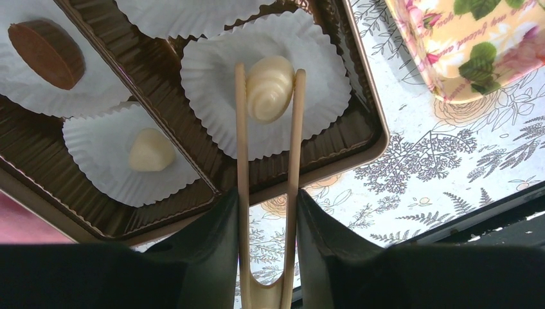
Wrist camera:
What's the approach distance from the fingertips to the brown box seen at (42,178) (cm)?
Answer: 1.4 cm
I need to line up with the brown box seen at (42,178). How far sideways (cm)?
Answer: 13.7 cm to the left
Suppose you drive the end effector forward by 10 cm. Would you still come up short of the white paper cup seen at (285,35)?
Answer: no
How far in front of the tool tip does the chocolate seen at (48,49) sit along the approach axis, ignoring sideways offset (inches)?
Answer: 2.1 in
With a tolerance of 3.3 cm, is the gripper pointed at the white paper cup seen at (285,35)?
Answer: no
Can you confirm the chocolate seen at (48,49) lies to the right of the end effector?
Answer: no
